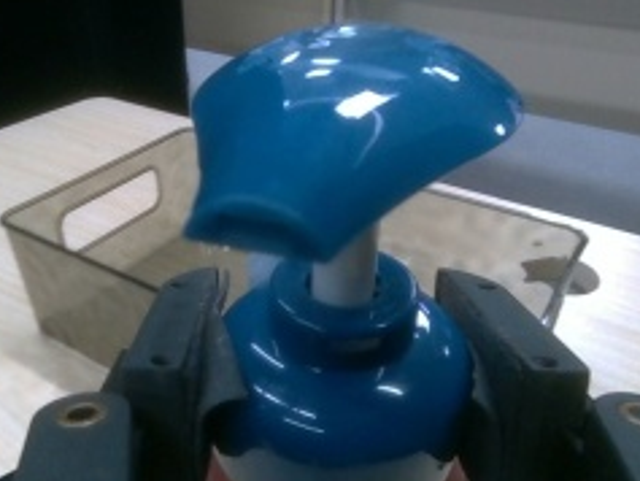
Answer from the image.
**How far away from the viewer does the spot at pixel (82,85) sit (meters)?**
About 1.49 m

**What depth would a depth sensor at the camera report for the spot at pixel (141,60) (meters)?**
About 1.50 m

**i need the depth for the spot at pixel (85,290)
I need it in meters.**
About 0.28 m

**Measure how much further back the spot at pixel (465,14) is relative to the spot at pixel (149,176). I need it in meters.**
About 1.01 m

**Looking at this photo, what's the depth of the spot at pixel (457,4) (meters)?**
About 1.53 m

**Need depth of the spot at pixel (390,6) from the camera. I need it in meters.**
About 1.62 m

